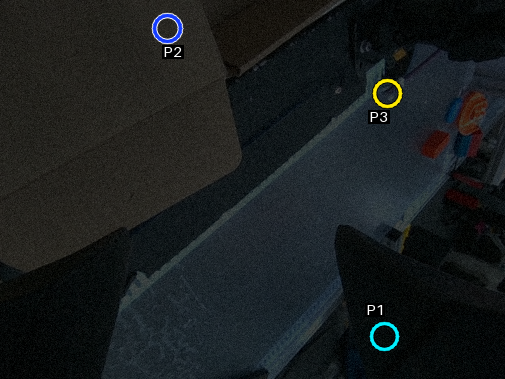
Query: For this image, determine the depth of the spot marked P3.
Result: 46.7 cm
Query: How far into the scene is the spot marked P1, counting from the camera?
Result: 10.1 cm
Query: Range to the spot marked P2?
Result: 16.9 cm
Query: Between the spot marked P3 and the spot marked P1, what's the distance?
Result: 42.8 cm
